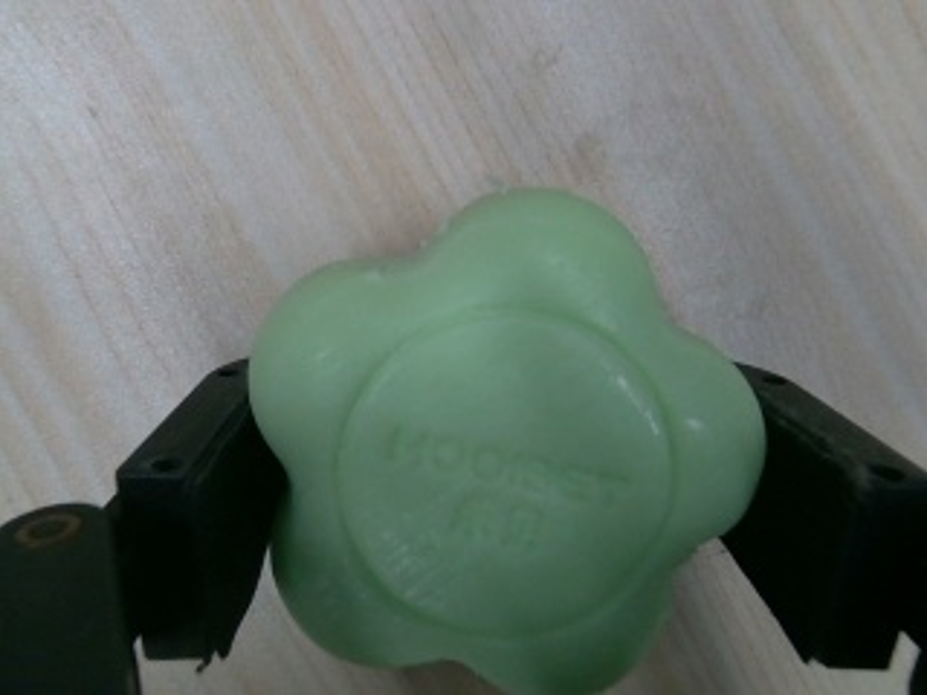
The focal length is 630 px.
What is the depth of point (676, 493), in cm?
6.7
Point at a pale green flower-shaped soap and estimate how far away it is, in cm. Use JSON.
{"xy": [517, 435], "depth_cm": 6.6}
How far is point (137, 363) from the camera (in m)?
0.104
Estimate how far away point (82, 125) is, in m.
0.099
